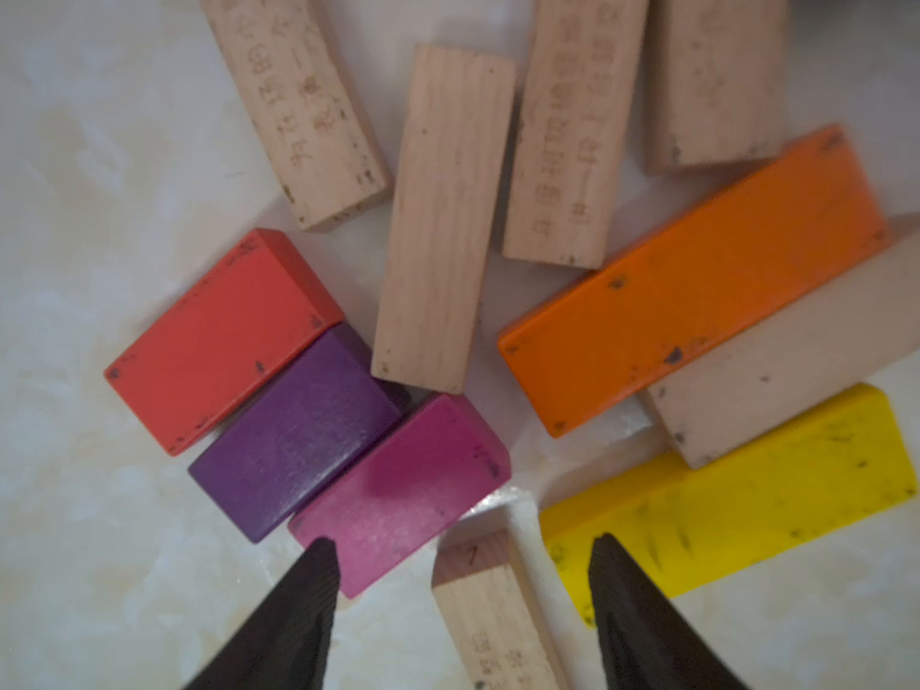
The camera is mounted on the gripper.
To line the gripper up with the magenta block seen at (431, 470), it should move 8 mm left and 6 mm up.
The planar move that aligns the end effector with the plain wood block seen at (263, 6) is 47 mm left and 109 mm up.
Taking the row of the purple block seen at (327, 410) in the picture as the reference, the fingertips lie below it.
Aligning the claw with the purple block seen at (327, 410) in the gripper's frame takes 36 mm left and 20 mm up.
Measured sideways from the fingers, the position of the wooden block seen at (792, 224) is 76 mm right.
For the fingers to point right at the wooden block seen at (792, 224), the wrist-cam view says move up.
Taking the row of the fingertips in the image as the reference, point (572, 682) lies below it.
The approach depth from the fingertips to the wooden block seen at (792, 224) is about 31 mm.
